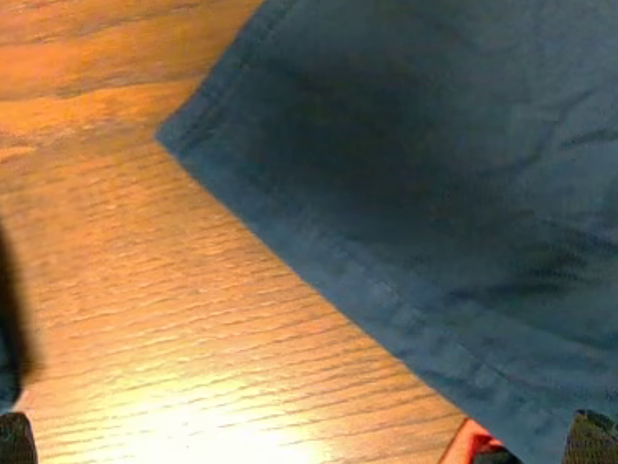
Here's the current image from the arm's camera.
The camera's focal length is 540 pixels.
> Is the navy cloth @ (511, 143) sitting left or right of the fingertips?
right
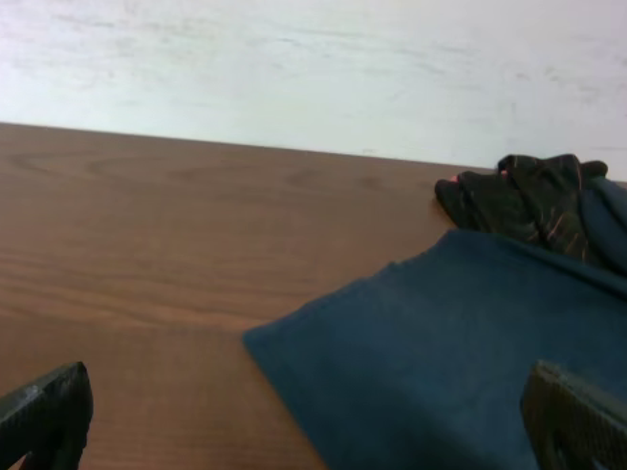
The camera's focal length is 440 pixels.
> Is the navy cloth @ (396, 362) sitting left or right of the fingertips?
right
